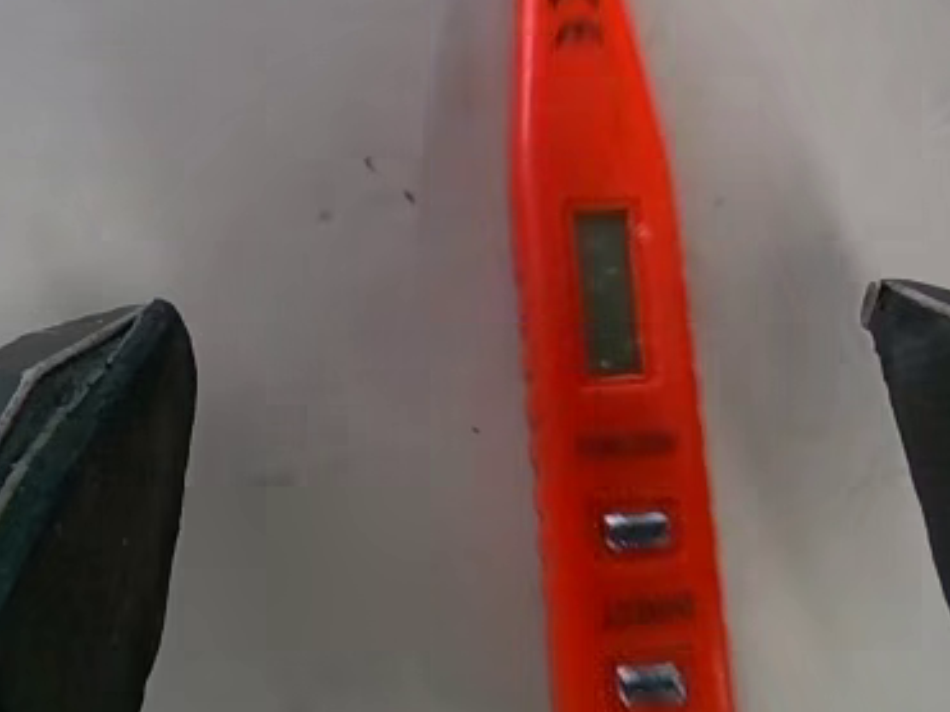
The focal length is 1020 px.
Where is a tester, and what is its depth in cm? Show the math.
Location: (595, 306)
Endpoints: (514, 222), (674, 207)
Span in the image = √((674 - 514)² + (222 - 207)²) = 161 px
Actual span ≈ 1.6 cm
Depth = focal length × actual span / span in the image = 1020 × 1.6 / 161 = 10.1 cm
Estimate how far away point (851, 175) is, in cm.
11.0
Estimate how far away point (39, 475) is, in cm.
6.5
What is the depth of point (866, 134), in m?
0.111
